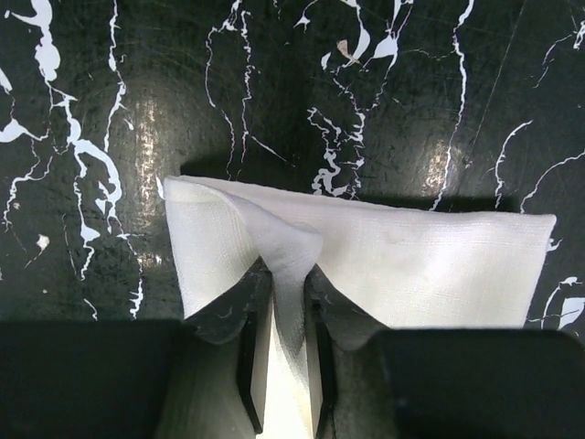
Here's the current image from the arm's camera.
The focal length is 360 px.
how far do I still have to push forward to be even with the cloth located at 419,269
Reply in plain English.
The forward offset of the cloth located at 419,269 from the gripper's fingertips along the tool axis is 1.0 centimeters.
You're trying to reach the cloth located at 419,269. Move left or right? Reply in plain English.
To center on the cloth located at 419,269, the arm must translate right.
